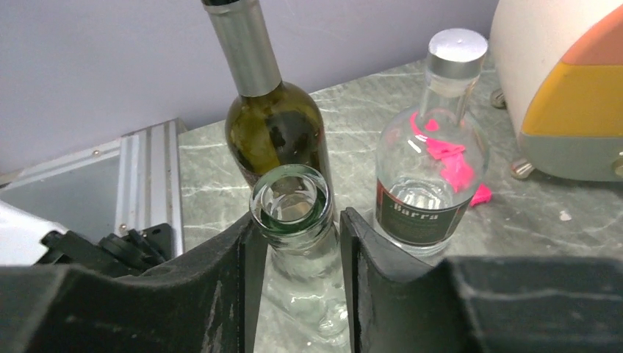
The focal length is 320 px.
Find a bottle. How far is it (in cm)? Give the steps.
Position in the image: (433, 150)
Opposite edges: (394, 117), (486, 166)
Apparent size = √((486 − 394)² + (166 − 117)²) = 104 px
Physical size ≈ 8.3 cm
Depth = focal length × physical size / apparent size = 320 × 8.3 / 104 = 25.5 cm
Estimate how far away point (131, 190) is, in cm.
45.5
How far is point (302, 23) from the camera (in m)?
0.46
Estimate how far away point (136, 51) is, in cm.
43.0
